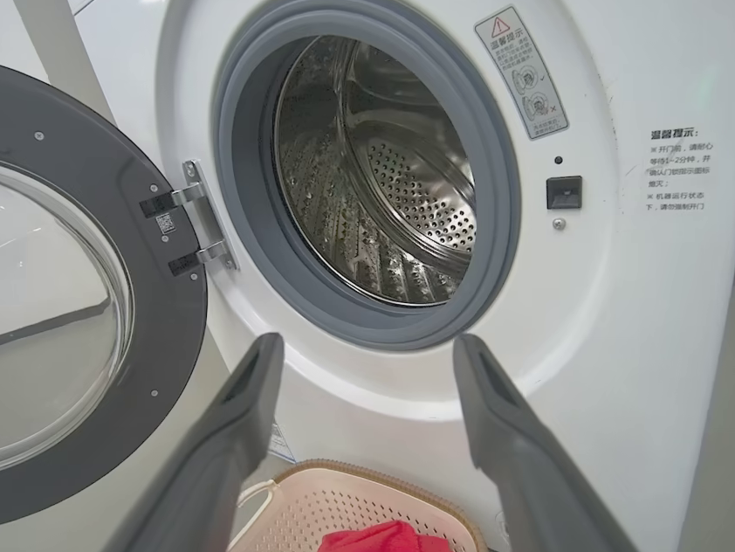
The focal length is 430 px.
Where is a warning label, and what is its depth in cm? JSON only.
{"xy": [500, 31], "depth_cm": 26.7}
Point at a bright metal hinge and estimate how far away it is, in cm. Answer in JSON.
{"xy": [190, 195], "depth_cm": 50.2}
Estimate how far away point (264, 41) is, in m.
0.364
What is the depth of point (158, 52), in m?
0.418
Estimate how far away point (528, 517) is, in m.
0.060
